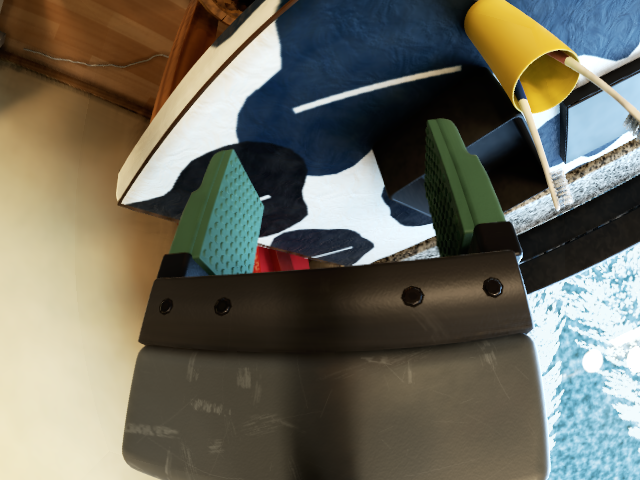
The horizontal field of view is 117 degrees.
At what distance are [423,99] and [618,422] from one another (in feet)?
45.73

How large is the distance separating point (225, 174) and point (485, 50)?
0.797 ft

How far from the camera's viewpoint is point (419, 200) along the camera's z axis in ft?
1.35

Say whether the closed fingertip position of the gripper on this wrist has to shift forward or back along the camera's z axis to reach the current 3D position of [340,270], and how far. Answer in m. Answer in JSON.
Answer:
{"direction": "back", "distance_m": 0.058}

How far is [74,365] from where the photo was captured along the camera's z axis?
564 mm

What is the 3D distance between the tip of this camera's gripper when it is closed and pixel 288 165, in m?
0.28

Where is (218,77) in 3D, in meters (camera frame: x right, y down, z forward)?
(-0.093, -0.150, 0.251)

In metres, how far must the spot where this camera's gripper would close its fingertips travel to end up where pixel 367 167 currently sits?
0.31

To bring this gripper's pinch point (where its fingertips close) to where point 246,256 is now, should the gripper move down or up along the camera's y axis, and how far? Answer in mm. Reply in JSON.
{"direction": "down", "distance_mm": 37}

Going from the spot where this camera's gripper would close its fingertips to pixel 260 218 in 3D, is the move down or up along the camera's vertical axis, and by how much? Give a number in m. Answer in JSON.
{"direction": "down", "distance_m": 0.021}

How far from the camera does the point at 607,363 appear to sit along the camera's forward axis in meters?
7.19

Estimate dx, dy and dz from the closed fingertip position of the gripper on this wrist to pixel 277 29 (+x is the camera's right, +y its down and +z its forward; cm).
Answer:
(-4.2, -14.5, 9.0)

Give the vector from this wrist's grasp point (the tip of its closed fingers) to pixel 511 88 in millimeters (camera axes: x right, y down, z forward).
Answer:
(140, -85, 60)

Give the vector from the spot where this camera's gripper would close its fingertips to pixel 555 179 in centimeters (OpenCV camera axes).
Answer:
(17.2, -1.5, 5.9)

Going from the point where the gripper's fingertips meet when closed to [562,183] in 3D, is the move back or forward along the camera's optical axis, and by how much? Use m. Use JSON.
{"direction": "forward", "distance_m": 0.049}

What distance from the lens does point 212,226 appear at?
0.329 ft

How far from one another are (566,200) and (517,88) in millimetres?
100

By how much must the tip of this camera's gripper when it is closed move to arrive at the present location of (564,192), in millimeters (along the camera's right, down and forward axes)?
(170, -4, 48)

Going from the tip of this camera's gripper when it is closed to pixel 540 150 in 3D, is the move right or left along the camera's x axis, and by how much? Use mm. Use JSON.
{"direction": "right", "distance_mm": 163}

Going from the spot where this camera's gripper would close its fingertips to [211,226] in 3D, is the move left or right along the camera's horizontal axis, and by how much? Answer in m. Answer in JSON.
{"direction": "left", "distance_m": 0.042}
